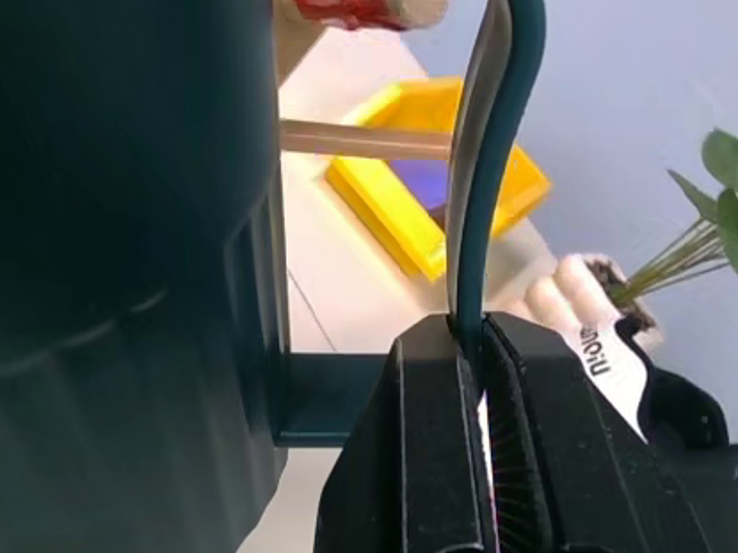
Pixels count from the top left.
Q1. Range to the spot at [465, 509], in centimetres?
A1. 6.0

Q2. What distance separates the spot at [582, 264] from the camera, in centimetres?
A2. 51.1

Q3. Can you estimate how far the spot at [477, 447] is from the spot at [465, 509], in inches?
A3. 0.3

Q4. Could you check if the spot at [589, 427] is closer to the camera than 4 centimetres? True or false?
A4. False.

